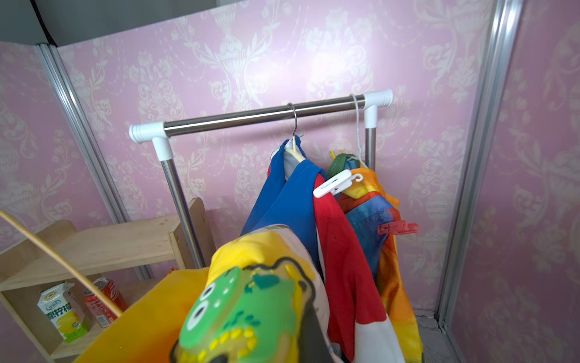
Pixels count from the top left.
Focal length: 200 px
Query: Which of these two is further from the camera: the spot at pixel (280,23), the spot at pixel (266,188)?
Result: spot at pixel (280,23)
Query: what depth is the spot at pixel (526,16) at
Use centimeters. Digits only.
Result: 38.6
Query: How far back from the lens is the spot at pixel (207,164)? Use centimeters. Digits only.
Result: 68.6
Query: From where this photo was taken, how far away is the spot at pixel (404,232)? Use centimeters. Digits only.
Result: 29.5
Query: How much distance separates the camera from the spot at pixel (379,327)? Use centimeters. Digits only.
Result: 26.2
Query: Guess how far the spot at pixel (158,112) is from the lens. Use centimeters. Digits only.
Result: 65.4
